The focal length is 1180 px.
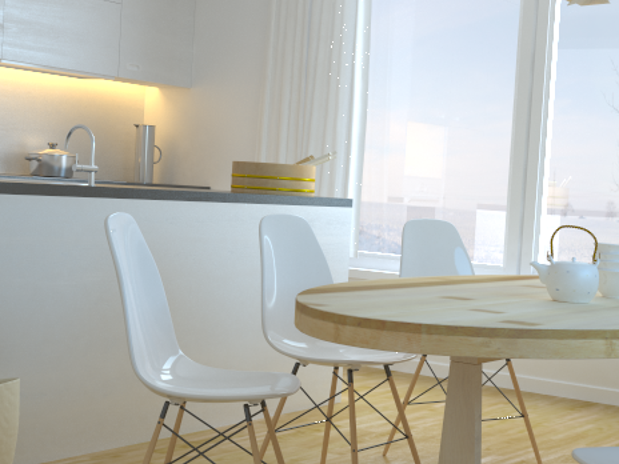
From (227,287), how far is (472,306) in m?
2.03

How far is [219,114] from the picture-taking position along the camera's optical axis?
733 cm

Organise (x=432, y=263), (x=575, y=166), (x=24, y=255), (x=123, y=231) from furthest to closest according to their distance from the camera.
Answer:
(x=575, y=166) > (x=432, y=263) > (x=24, y=255) > (x=123, y=231)

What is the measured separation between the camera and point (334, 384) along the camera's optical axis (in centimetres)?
400

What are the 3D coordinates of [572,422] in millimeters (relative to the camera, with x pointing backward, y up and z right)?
(-5262, -866, 1196)

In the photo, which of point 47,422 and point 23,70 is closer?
point 47,422

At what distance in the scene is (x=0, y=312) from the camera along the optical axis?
156 inches

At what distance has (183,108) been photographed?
7.51 m

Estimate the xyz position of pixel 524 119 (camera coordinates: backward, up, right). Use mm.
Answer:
(-6131, 593, 1128)

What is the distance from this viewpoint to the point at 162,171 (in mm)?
7623

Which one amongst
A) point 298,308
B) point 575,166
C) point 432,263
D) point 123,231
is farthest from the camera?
point 575,166

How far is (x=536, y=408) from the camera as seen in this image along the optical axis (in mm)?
5559

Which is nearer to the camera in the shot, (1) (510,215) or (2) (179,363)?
(2) (179,363)

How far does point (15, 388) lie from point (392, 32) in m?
3.53

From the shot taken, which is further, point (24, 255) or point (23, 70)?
point (23, 70)

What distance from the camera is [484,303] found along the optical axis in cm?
302

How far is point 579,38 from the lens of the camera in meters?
5.98

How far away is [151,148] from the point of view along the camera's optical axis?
24.4 ft

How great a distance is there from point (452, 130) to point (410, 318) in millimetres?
3974

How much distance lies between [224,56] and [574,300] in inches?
177

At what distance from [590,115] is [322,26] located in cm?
167

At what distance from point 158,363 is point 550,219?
333 cm

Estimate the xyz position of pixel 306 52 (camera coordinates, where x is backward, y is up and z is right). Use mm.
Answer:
(-6838, 1025, -13)
